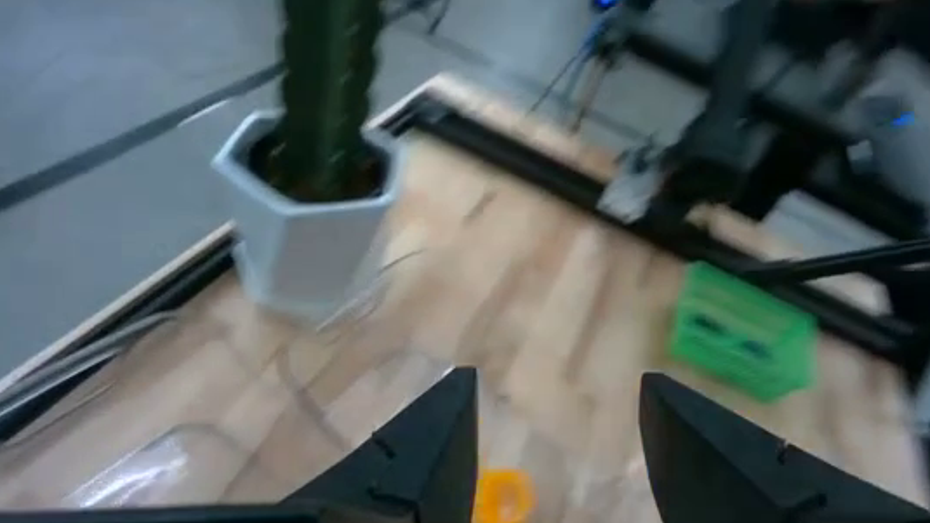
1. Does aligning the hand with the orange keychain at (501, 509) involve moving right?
no
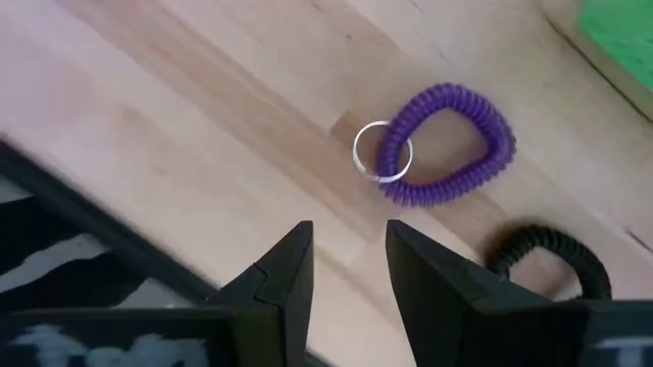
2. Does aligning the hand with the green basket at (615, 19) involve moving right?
yes
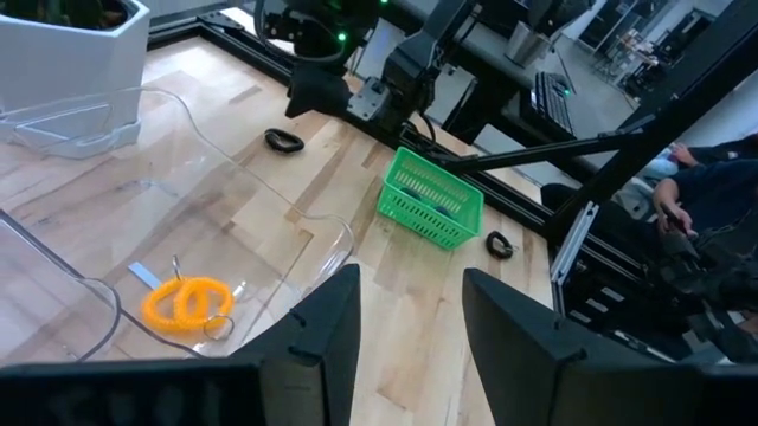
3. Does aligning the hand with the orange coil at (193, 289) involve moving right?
no
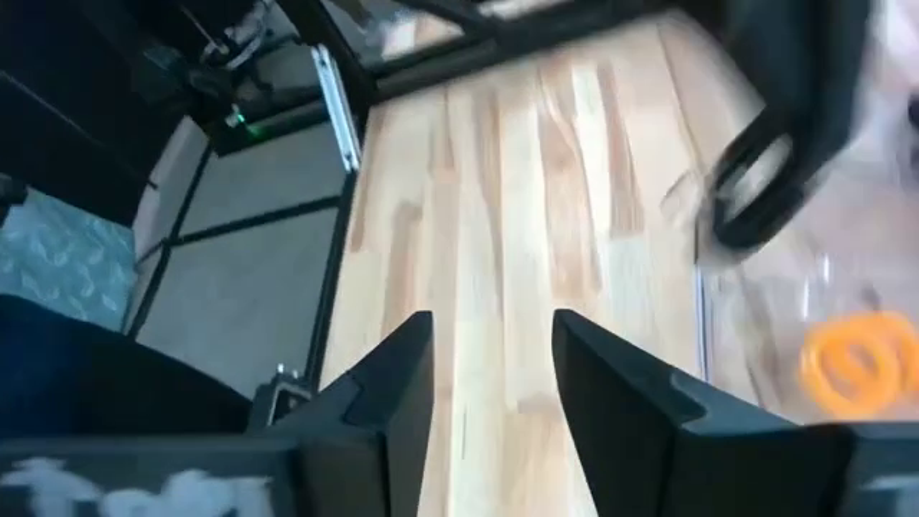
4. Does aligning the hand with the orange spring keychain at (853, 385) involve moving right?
yes
